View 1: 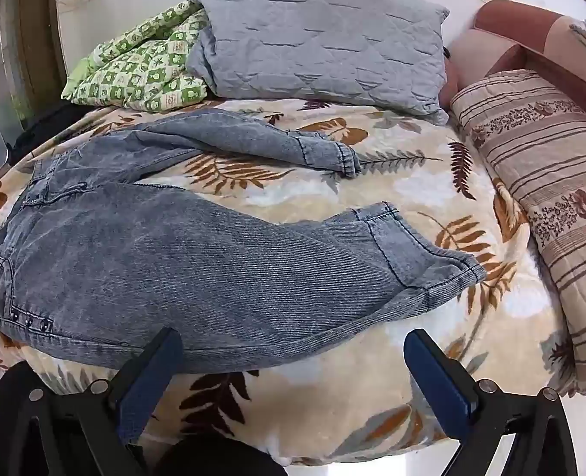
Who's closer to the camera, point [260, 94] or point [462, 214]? Point [462, 214].
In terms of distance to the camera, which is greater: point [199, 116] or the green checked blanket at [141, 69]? The green checked blanket at [141, 69].
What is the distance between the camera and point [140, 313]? About 18.2 cm.
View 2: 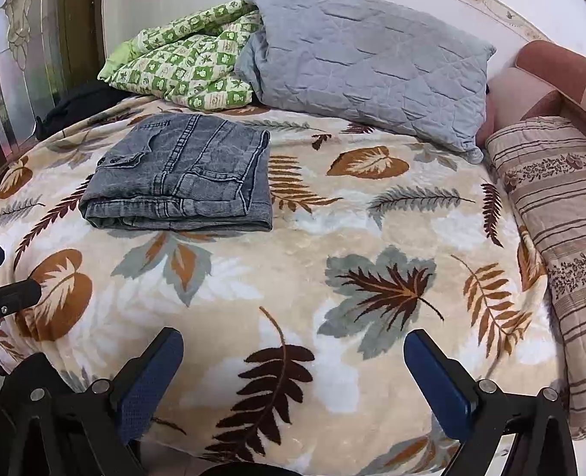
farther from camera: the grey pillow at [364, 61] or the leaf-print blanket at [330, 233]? The grey pillow.
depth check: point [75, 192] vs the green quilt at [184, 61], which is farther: The green quilt at [184, 61].
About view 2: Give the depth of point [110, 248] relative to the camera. About 25.3 cm.
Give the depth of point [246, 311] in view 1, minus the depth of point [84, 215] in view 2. -5.8 cm.
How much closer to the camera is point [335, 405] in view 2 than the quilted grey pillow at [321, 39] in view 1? 28.7 cm.
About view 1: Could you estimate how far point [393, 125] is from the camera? About 50.0 cm.
